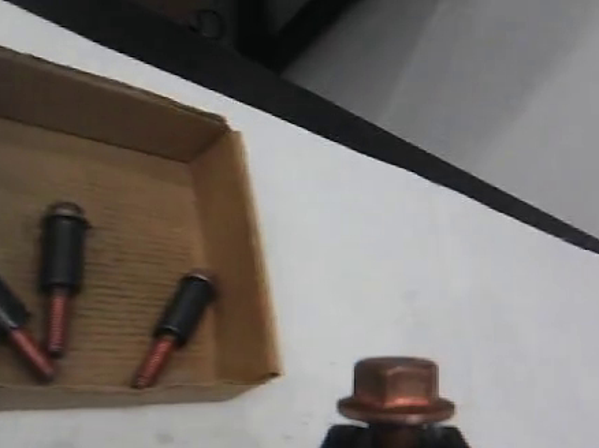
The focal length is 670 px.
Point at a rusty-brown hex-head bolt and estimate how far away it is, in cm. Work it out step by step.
Position in the image: (394, 387)
Edge pixels: (396, 357), (396, 424)
Span in pixels = 424 - 357 = 67 px
Physical span ≈ 1.1 cm
Depth = focal length × physical span / span in pixels = 670 × 1.1 / 67 = 11.0 cm
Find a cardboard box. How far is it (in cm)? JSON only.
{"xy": [43, 131], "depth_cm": 34.1}
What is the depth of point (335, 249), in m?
0.468
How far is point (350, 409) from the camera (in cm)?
10.7
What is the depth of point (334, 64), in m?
1.464
